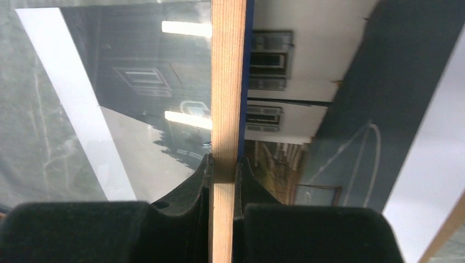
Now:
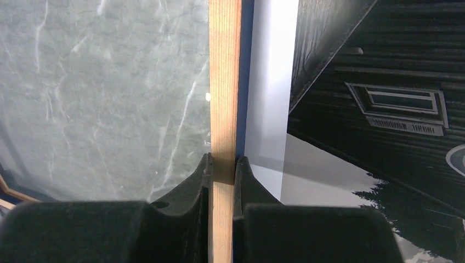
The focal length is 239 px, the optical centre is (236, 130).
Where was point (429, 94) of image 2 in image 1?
[153, 71]
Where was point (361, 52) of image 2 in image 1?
[110, 47]
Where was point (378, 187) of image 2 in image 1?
[162, 136]
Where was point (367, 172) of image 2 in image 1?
[152, 126]
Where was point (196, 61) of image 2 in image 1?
[28, 58]
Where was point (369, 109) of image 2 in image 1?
[132, 84]
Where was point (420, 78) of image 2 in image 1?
[144, 61]
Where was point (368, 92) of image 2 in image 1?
[126, 72]
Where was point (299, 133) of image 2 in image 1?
[106, 104]
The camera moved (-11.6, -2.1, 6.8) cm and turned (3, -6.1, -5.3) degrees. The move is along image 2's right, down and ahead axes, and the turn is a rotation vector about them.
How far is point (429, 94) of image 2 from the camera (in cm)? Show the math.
Same point in image 1: (153, 71)
Lens distortion: small
Corrected for the turn = (153, 71) rotated by (-3, 6.1, 5.3) degrees = (186, 80)
Shift in x = 186 - 429 = -243 px
Pixels from centre = 186 - 236 = -50 px
Depth = (focal length * move right - pixels from centre * move ahead) / shift = (239 * (-11.6) - (-50) * 6.8) / (-243) = (-2772.4 - (-340)) / (-243) = -2432.4 / (-243) = 10.0 cm
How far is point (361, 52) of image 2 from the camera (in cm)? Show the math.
Same point in image 1: (110, 47)
Lens distortion: small
Corrected for the turn = (110, 47) rotated by (-3, 6.1, 5.3) degrees = (150, 55)
Shift in x = 150 - 361 = -211 px
Pixels from centre = 150 - 236 = -86 px
Depth = (focal length * move right - pixels from centre * move ahead) / shift = (239 * (-11.6) - (-86) * 6.8) / (-211) = (-2772.4 - (-584.8)) / (-211) = -2187.6 / (-211) = 10.4 cm
